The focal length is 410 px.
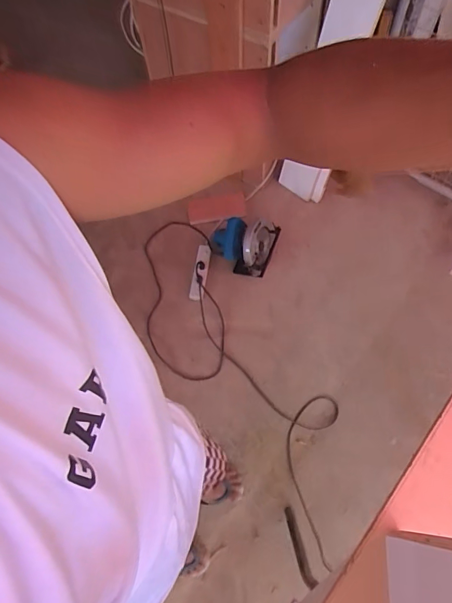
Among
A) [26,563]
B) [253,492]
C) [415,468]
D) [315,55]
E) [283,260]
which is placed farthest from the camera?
[283,260]

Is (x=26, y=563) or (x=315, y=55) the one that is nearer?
(x=26, y=563)

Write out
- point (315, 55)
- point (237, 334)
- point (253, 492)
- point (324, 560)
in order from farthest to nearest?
1. point (237, 334)
2. point (253, 492)
3. point (324, 560)
4. point (315, 55)

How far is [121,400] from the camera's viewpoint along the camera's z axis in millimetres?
322

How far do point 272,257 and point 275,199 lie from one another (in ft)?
0.860

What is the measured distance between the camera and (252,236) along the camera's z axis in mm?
1595

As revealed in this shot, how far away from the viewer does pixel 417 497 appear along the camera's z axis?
62.0 centimetres

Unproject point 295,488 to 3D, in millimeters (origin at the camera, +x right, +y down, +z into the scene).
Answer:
(241, 647, 1425)

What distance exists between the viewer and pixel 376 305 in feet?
5.516

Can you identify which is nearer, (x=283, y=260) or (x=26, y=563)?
(x=26, y=563)

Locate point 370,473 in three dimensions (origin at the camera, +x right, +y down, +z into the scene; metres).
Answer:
(0.498, 0.593, 1.421)

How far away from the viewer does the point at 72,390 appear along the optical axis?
0.264 meters

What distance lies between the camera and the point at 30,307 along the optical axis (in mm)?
231

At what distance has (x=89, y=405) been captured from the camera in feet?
0.912

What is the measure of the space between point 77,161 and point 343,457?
145.7 centimetres

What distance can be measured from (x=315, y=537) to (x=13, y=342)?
139.8 centimetres

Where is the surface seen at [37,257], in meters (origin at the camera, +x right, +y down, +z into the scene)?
(-0.106, -0.025, 0.232)

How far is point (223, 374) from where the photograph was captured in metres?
1.514

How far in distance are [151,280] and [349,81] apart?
59.12 inches

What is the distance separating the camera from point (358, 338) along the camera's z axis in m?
1.623

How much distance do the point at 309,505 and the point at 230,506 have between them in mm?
267

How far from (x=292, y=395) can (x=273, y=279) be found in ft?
1.587
